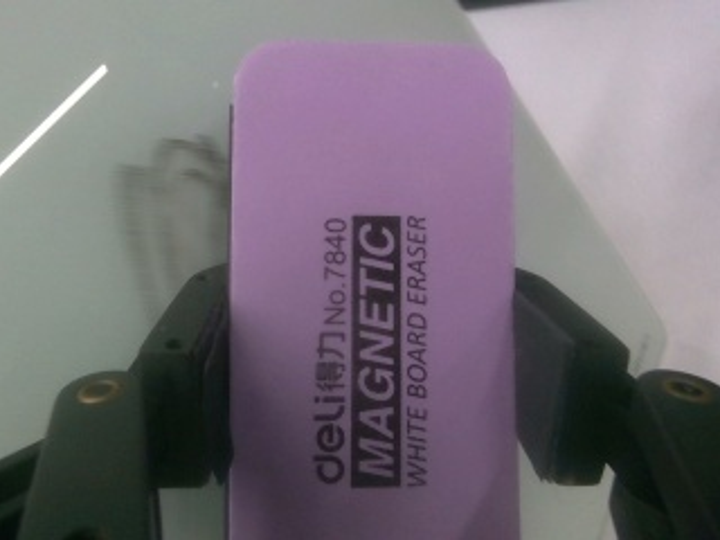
Along the optical axis, what's the offset from the purple flat eraser located at (372,226) to the spot at (707,70)? A rough figure will do.
Answer:
233 mm.
Along the optical axis, what's the offset from the spot at (235,464) to the spot at (525,46)? A rough figure will do.
Answer:
322 mm.
Along the optical axis, what's the offset from the spot at (435,259) to the spot at (543,79)? A rough figure will do.
Answer:
284 mm.
